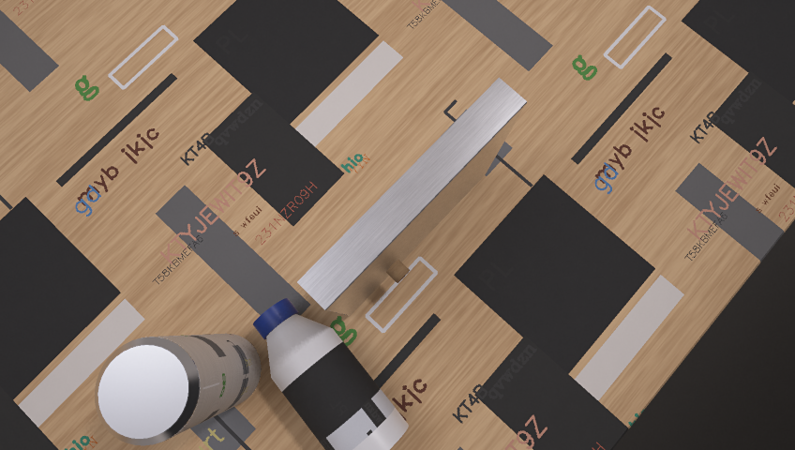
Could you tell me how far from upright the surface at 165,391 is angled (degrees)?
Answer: 90
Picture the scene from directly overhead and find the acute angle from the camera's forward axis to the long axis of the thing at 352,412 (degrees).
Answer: 40
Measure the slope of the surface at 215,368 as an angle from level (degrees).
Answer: 90
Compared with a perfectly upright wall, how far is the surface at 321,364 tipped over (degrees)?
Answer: 70
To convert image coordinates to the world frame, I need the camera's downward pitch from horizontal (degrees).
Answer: 79
